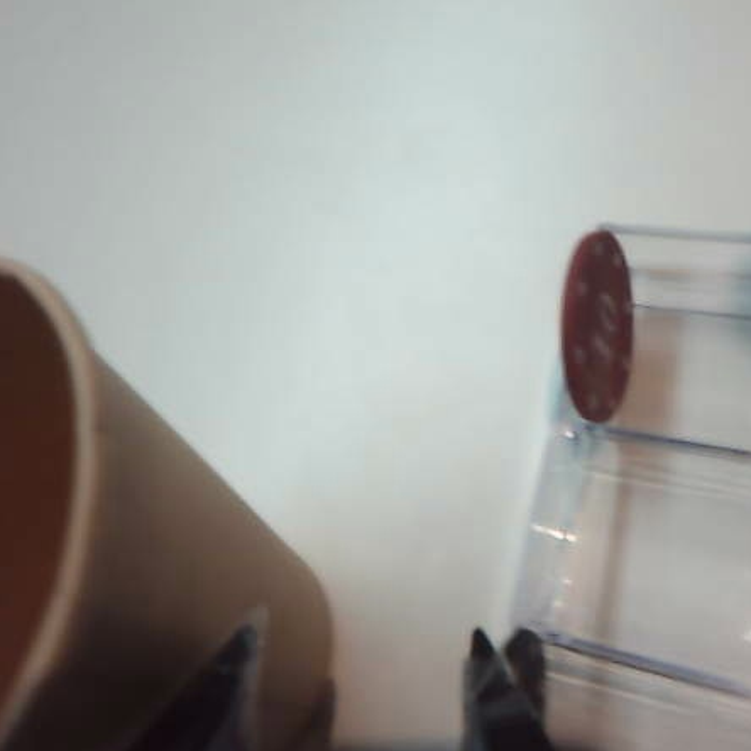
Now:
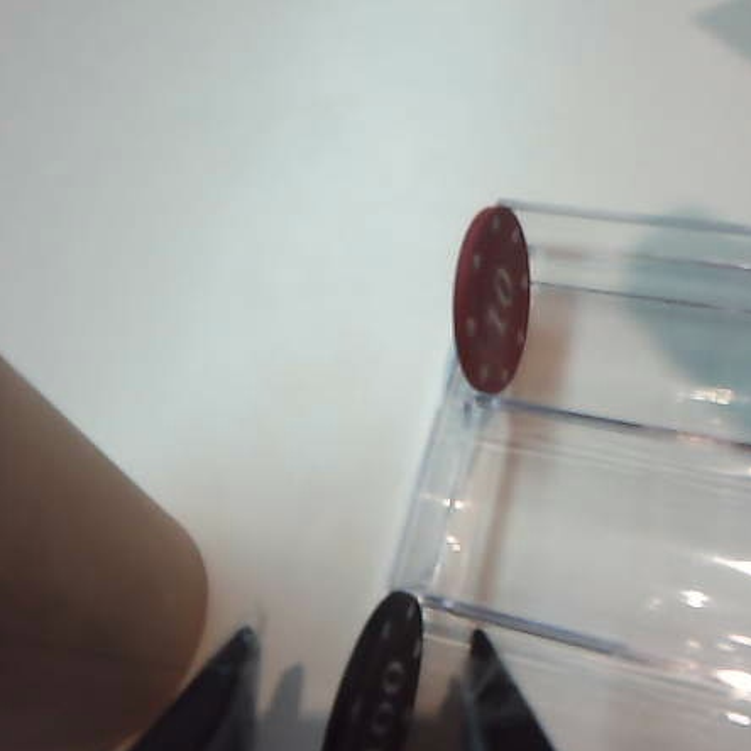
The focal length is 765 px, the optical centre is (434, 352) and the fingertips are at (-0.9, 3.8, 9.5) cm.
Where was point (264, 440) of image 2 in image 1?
[376, 471]
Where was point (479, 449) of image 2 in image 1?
[589, 479]
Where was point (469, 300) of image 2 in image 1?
[575, 328]
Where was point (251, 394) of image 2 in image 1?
[360, 424]
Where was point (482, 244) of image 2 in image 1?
[587, 271]
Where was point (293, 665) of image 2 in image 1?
[419, 700]
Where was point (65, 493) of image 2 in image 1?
[210, 536]
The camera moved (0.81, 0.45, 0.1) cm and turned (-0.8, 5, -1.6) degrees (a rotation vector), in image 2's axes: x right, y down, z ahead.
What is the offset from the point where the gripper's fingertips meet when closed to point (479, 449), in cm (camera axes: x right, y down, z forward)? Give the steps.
Match in image 1: (589, 479)
Lens distortion: small
Corrected for the turn = (589, 479) rotated by (0.8, -5, 1.6) degrees = (517, 470)
Disparity in x = 517 − 479 = 38 px
Pixels from centre = 517 − 434 = 83 px
Depth = (focal length × move right − pixels from centre × move ahead) / disparity = (765 × 0.81 − 83 × 0.1) / 38 = (619.65 − 8.3) / 38 = 611.35 / 38 = 16.1 cm
Right of the camera = (x − centre x) × depth / focal length = (479 − 434) × 16.1 / 765 = 0.9 cm
Down from the camera = (y − centre y) × depth / focal length = (449 − 352) × 16.1 / 765 = 2.0 cm
Offset = (right, down, depth) − fingertips = (0.9, 2.0, 16.1) − (-0.9, 3.8, 9.5) = (1.8, -1.8, 6.6) cm
Between the fingers? no
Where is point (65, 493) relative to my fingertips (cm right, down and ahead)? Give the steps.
Match in image 1: (210, 536)
Lens distortion: small
Corrected for the turn = (210, 536) rotated by (0.8, -5, 1.6) degrees = (131, 523)
Disparity in x = 131 − 65 = 66 px
Pixels from centre = 131 − 434 = -303 px
Depth = (focal length × move right − pixels from centre × move ahead) / disparity = (765 × 0.81 − (-303) × 0.1) / 66 = (619.65 − (-30.3)) / 66 = 649.95 / 66 = 9.8 cm
Right of the camera = (x − centre x) × depth / focal length = (65 − 434) × 9.8 / 765 = -4.7 cm
Down from the camera = (y − centre y) × depth / focal length = (493 − 352) × 9.8 / 765 = 1.8 cm
Offset = (right, down, depth) − fingertips = (-4.7, 1.8, 9.8) − (-0.9, 3.8, 9.5) = (-3.8, -2.0, 0.3) cm
Between the fingers? maybe
